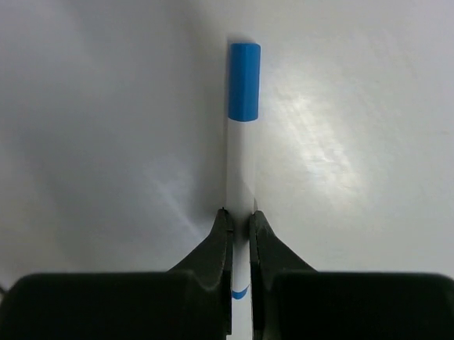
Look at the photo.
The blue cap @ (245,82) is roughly 1 centimetre across.
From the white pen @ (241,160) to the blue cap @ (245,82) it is 3 centimetres.
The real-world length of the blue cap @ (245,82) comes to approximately 3 centimetres.
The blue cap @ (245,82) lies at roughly 12 centimetres from the camera.
